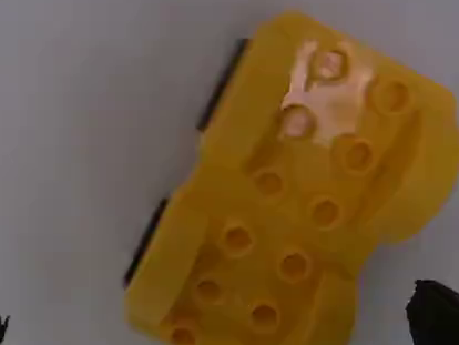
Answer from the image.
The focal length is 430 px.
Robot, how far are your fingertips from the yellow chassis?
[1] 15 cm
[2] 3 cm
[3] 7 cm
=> [2]
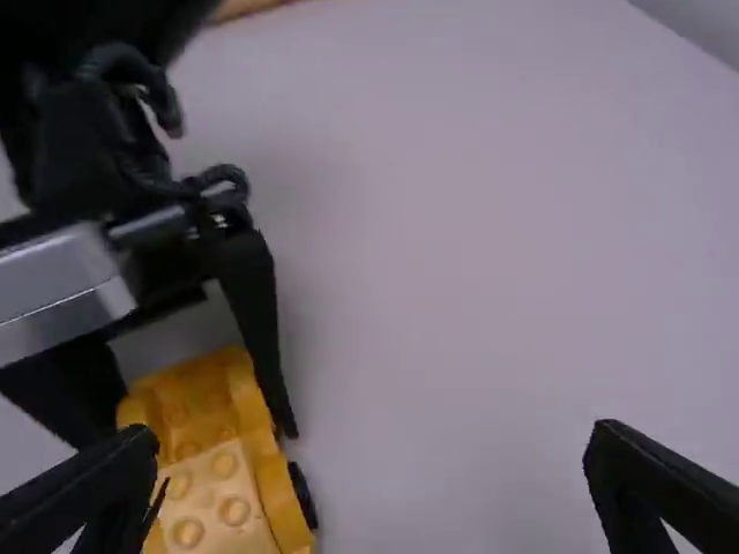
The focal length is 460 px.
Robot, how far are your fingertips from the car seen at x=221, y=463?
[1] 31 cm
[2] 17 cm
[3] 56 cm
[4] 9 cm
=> [4]
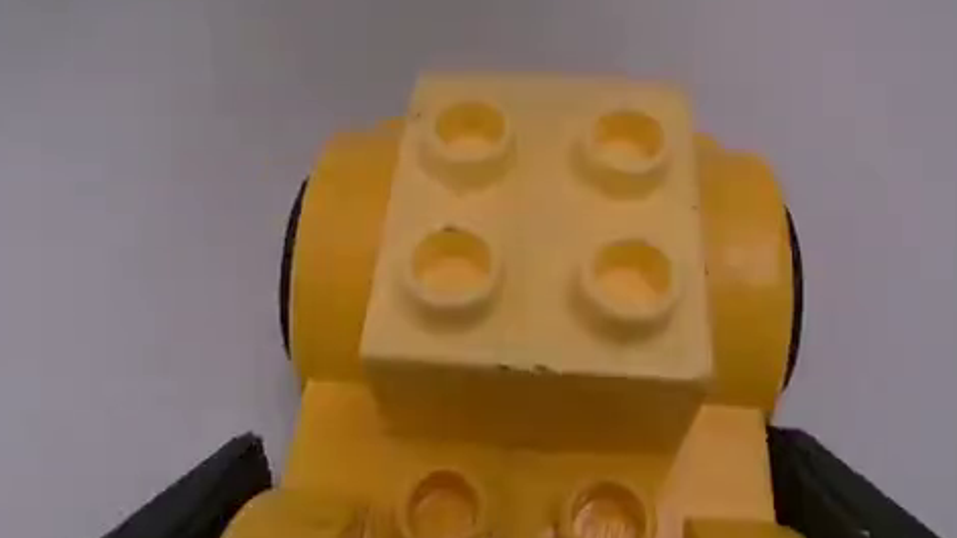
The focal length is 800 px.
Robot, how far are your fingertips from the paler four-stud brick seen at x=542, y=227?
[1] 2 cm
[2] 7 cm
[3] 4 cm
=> [3]
